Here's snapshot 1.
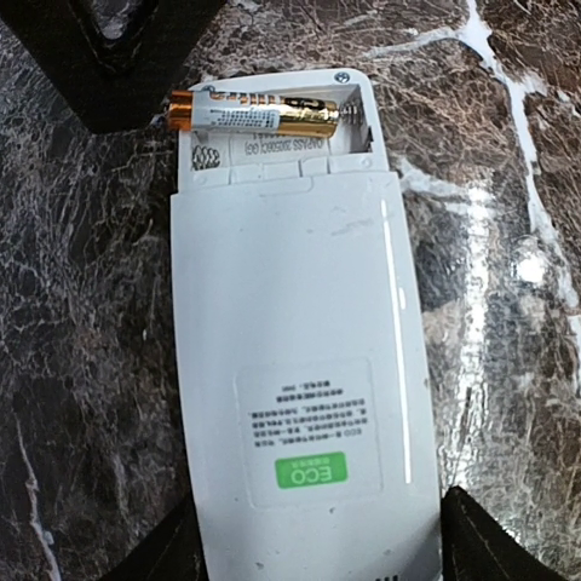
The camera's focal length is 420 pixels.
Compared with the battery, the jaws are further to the right in the image.
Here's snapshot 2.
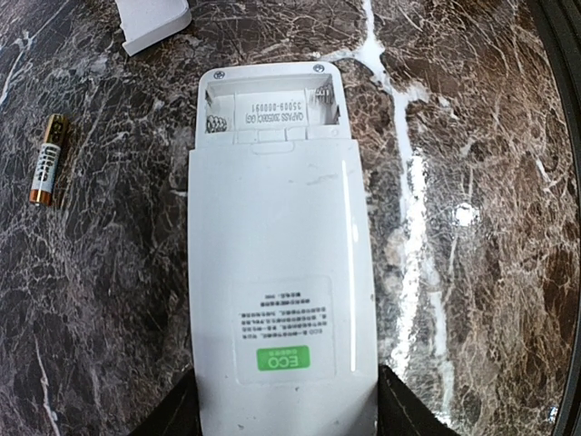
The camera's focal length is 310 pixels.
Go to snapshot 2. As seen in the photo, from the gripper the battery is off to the left.
